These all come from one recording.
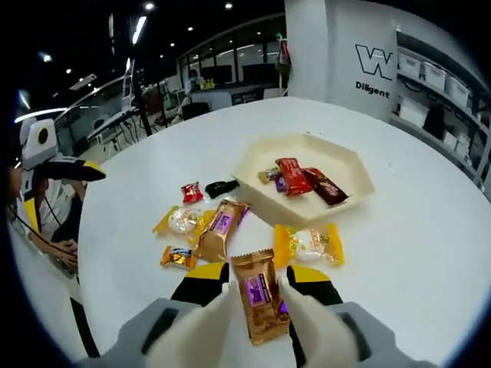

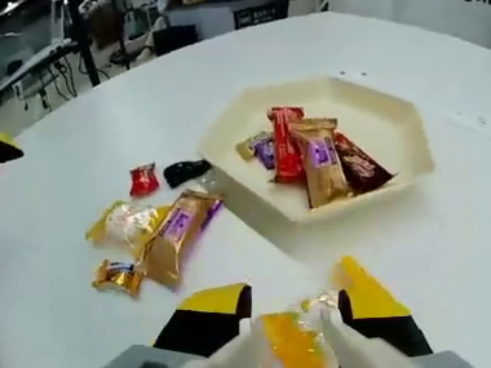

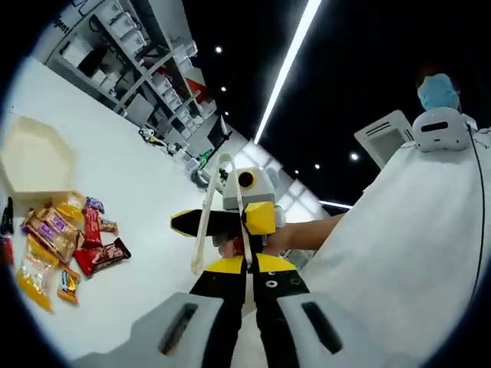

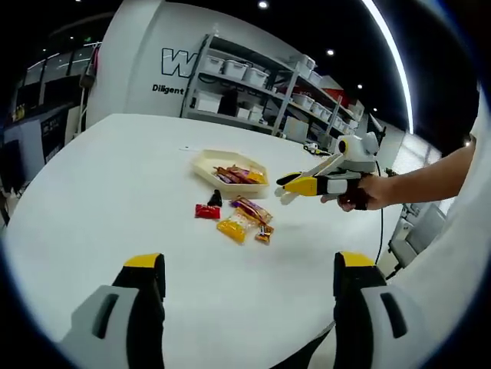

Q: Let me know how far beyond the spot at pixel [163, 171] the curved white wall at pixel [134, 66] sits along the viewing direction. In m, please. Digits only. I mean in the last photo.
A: 1.1
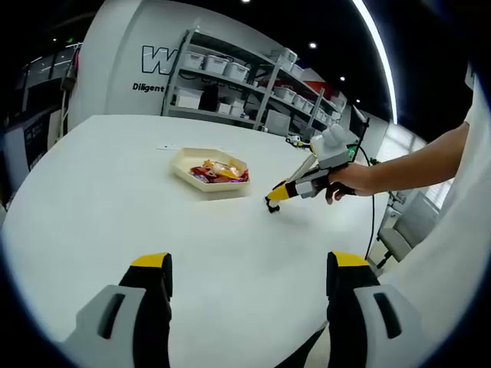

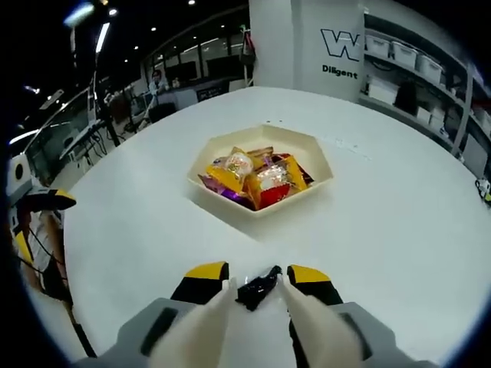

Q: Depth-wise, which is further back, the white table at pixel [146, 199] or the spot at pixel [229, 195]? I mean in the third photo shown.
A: white table at pixel [146, 199]
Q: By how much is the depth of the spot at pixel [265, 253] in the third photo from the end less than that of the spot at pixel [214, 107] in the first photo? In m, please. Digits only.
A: 1.9
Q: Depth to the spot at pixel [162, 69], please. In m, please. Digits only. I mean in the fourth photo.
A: 1.8
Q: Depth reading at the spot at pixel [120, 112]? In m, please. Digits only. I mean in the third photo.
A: 1.6
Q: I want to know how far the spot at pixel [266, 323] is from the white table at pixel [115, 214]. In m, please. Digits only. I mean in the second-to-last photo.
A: 0.3
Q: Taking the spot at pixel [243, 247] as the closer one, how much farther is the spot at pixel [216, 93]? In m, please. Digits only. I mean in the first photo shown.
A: 1.8
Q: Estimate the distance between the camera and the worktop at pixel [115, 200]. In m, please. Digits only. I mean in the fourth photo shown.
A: 0.2
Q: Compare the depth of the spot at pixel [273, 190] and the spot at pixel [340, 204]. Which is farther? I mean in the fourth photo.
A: spot at pixel [273, 190]
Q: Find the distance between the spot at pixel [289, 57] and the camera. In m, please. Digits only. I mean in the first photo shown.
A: 1.8
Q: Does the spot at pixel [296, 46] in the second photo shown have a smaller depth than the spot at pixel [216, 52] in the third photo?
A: yes
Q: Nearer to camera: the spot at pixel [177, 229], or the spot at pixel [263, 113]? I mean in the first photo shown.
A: spot at pixel [177, 229]
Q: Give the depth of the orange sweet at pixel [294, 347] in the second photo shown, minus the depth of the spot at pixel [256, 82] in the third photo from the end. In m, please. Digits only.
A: -1.9
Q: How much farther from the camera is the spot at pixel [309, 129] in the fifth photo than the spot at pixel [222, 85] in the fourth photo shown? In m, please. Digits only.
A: 1.3
